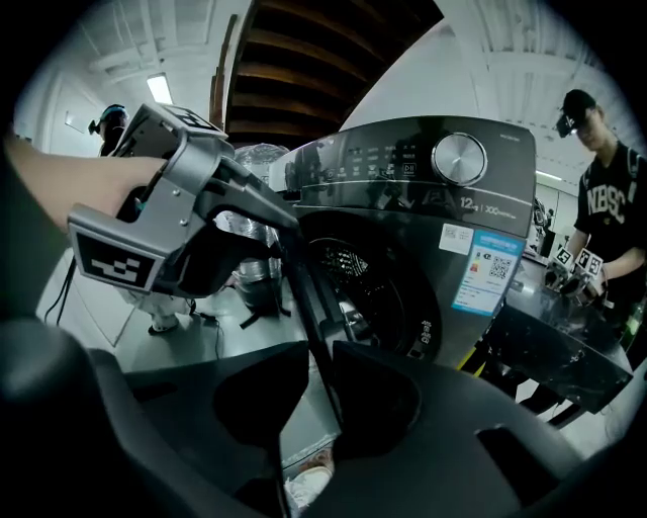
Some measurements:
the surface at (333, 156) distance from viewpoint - 0.233 m
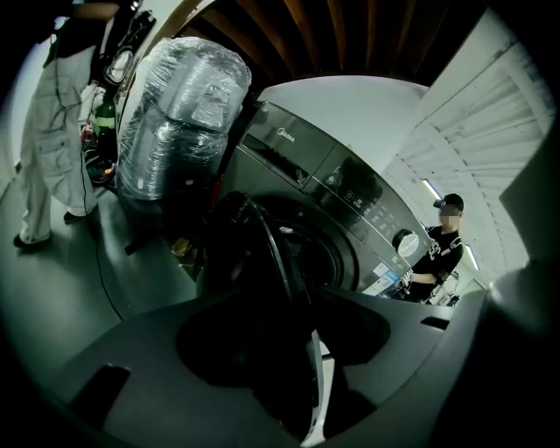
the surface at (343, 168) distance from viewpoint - 0.244 m
